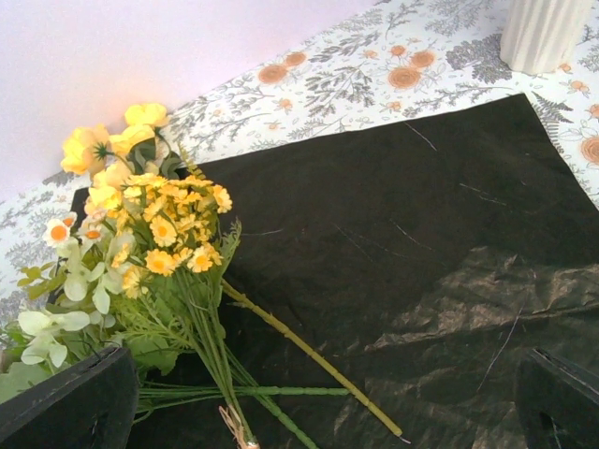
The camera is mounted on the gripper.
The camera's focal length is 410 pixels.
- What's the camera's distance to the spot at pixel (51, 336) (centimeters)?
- 28.8 cm or so.
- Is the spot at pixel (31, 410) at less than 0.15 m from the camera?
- yes
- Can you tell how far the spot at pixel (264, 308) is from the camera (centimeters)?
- Maybe 38.5 cm.
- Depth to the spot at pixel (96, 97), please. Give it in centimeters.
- I'd say 50.8 cm.
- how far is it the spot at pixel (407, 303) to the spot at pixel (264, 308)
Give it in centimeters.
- Estimated: 13.2 cm.
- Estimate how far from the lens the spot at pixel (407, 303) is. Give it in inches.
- Approximately 14.0 in.
